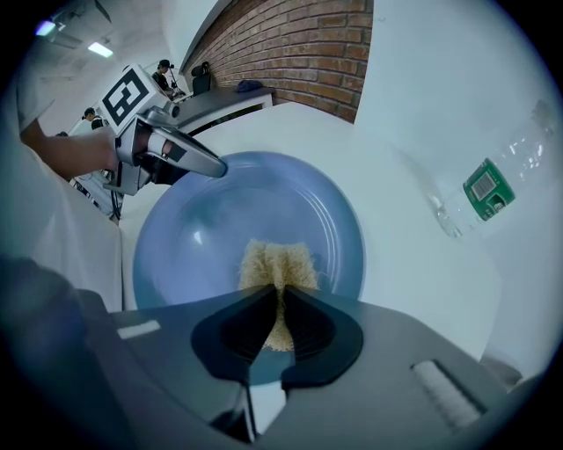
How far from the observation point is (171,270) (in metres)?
0.132

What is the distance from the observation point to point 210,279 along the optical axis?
13.0 cm

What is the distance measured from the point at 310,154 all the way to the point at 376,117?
19.9cm

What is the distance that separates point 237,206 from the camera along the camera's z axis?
173mm

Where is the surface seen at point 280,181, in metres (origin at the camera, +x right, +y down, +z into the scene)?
(-0.001, -0.050, 0.175)

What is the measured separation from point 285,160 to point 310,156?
7.6 centimetres

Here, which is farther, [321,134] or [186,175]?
[321,134]

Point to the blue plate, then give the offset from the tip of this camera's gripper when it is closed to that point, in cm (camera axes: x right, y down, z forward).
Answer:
[221,221], offset (-7.1, -4.9, 5.9)

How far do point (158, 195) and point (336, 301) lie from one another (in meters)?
0.324

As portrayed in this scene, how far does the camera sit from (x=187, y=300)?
119mm

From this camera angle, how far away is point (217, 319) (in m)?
0.051

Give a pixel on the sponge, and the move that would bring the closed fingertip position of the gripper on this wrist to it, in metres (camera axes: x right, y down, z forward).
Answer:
(277,263), offset (0.004, -0.012, 0.010)

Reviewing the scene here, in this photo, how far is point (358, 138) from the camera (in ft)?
0.803

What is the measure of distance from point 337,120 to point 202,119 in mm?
685

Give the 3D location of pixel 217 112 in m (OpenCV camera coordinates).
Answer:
(-0.346, -0.578, 0.571)

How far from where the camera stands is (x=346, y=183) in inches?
7.23

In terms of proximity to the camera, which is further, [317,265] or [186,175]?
[186,175]

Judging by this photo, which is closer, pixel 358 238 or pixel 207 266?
pixel 358 238

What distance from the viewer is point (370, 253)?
0.132 m
